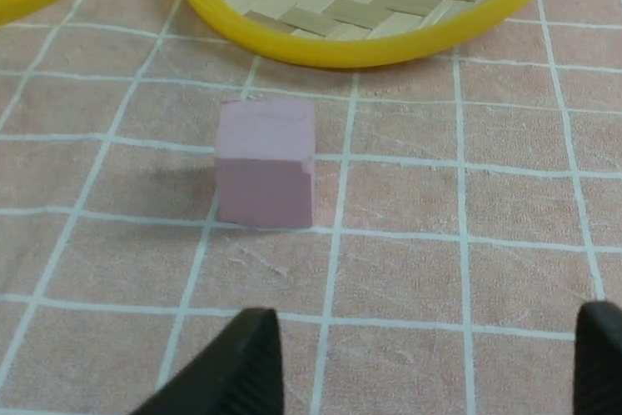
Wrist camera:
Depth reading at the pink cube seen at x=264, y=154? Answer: Approximately 260 mm
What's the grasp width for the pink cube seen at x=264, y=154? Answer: Approximately 34 mm
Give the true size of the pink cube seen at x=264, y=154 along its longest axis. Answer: Approximately 47 mm
